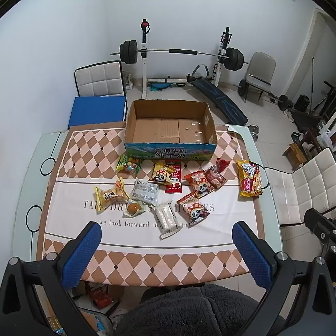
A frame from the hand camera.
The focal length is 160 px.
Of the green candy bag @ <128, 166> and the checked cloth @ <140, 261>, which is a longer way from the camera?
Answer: green candy bag
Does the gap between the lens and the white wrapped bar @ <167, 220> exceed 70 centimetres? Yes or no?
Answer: No.
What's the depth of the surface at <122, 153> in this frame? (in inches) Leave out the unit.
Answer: 25.1
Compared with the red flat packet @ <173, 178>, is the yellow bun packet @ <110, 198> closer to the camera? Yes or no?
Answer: Yes.
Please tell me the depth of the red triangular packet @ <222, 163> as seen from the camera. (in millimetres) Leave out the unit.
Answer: 602
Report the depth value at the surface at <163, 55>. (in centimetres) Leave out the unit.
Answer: 174.9
